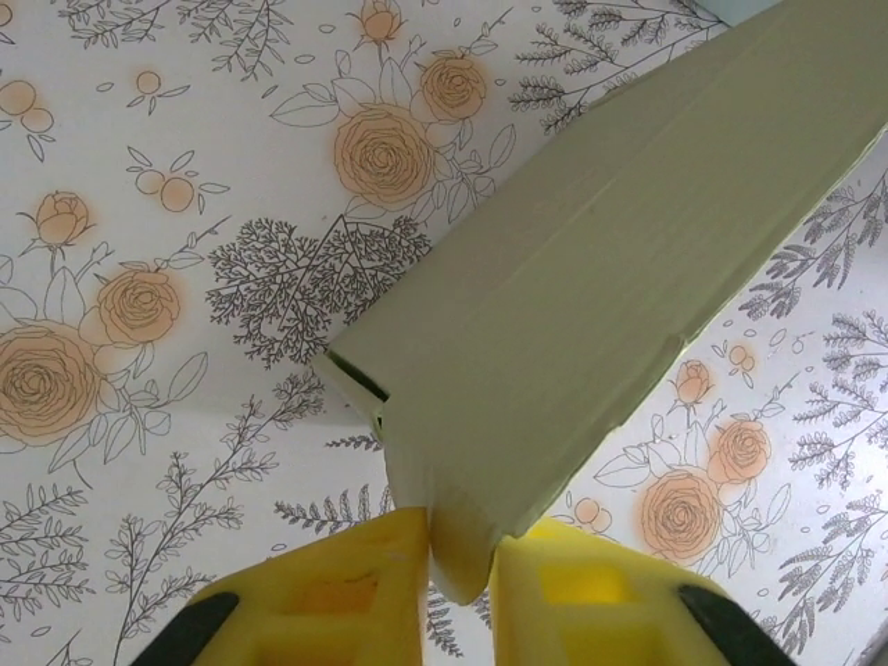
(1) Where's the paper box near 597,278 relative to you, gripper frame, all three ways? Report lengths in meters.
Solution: 0.026 metres right, 0.037 metres up and 0.026 metres forward
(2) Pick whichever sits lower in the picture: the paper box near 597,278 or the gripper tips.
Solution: the gripper tips
